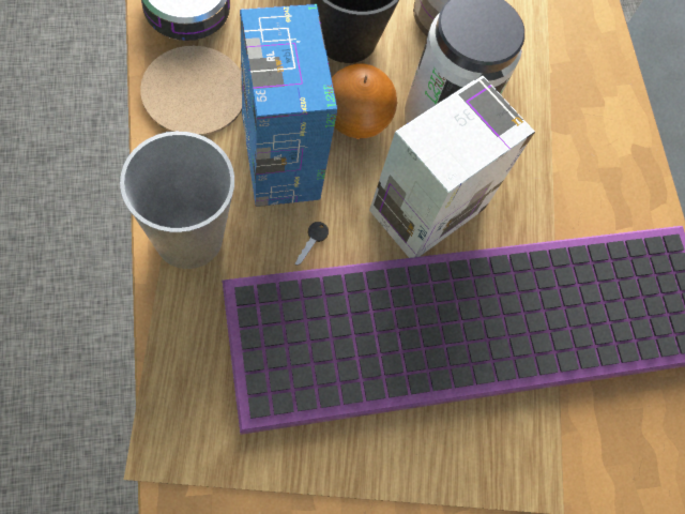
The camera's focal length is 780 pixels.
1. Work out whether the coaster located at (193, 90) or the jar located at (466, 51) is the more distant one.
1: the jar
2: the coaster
2
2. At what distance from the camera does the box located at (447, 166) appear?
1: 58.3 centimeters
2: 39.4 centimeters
1
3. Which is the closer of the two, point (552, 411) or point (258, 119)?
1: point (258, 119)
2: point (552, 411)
1
